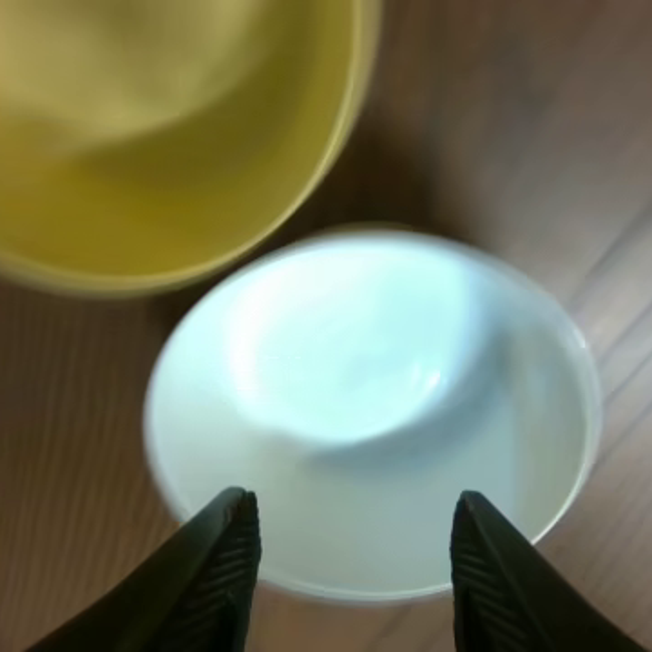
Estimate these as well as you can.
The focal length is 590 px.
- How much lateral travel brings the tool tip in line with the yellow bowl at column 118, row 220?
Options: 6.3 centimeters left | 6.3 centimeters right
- 6.3 centimeters left
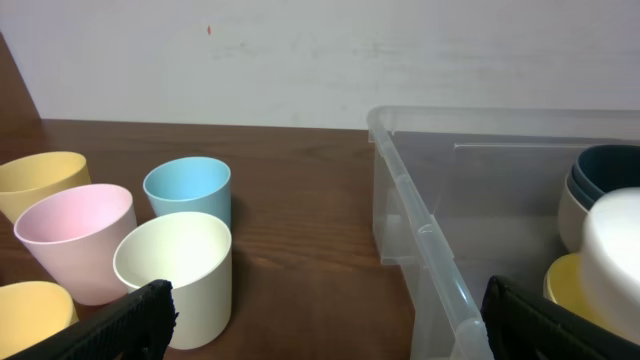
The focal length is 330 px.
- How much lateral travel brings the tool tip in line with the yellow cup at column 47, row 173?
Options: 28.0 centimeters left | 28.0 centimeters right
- 28.0 centimeters left
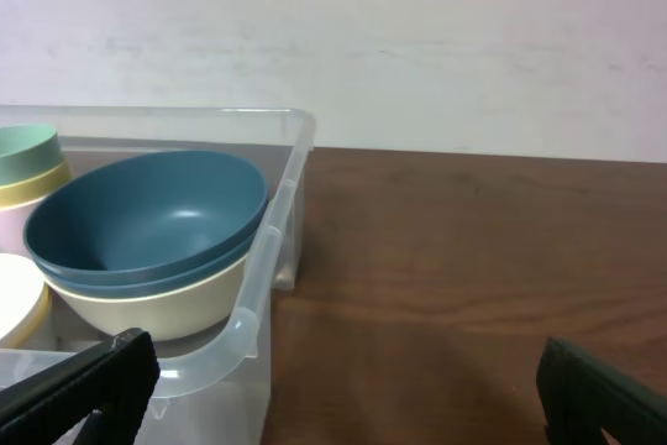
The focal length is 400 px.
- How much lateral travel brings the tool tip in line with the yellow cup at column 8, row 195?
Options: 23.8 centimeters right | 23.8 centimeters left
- 23.8 centimeters left
